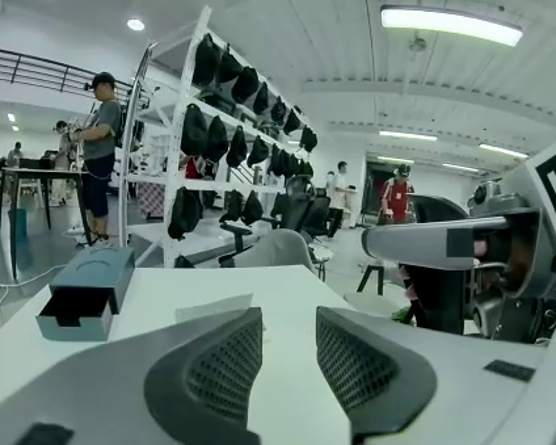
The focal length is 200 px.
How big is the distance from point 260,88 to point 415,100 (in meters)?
2.98

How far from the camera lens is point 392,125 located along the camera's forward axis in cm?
374.5

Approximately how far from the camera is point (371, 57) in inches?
74.36

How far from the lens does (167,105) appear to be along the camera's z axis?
908mm

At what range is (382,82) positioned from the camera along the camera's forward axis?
7.712 ft

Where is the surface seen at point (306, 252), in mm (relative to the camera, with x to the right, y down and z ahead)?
(163, 177, 1140)

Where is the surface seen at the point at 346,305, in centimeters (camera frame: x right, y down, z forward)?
(18.9, 23.3, 51.6)

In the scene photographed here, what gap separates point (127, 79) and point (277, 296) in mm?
7475

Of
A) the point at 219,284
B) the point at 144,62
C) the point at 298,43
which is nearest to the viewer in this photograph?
the point at 219,284

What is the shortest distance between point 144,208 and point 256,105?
93.02 inches

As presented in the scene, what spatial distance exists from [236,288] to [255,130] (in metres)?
1.19

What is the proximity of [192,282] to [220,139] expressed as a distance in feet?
2.54

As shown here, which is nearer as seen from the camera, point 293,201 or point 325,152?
point 293,201

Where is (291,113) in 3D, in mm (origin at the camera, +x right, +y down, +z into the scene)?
(125, -1040, 1730)

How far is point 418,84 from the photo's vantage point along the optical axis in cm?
212.0

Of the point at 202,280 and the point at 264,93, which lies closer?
the point at 202,280

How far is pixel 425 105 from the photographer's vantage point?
2628mm

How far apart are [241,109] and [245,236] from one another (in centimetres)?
100.0

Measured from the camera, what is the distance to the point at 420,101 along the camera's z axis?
256.3 cm

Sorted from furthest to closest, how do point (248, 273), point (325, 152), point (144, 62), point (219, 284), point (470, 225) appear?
point (325, 152) → point (144, 62) → point (248, 273) → point (219, 284) → point (470, 225)

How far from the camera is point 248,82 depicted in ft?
3.51

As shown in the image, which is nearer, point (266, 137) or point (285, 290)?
point (285, 290)

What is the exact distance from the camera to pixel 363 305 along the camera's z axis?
1.03 metres
